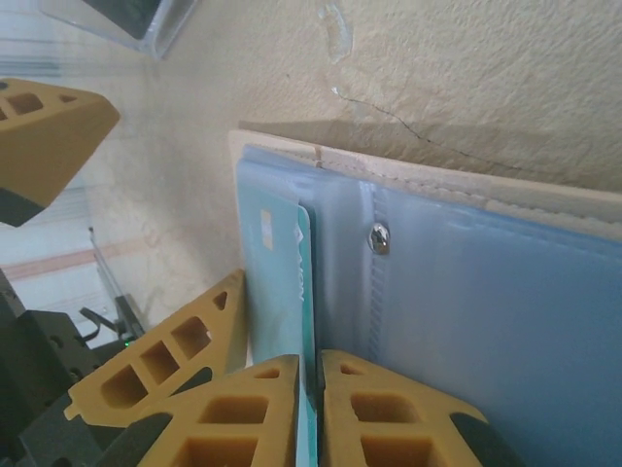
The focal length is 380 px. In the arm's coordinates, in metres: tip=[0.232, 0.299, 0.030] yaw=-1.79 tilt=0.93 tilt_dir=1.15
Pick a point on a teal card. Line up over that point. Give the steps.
Teal card: at (303, 282)
Where the gripper would land: (311, 369)
Offset right in the image ≈ -0.006 m
Offset up in the image ≈ 0.021 m
Image right, in the arm's axes = (cos(yaw), sin(yaw)) = (cos(-1.79), sin(-1.79)) = (-0.217, -0.976)
Image up, in the arm's axes = (-sin(yaw), cos(yaw)) = (0.976, -0.217)
Move = offset right * image right + offset up * image up = -0.006 * (-0.217, -0.976) + 0.021 * (0.976, -0.217) = (0.022, 0.001) m
Goal = tip + move = (0.232, 0.299) + (0.022, 0.001) = (0.254, 0.300) m
Distance to move = sqrt(0.022^2 + 0.001^2) = 0.022 m
Lined up before the move (within 0.02 m)? 0.022 >= 0.02, so no
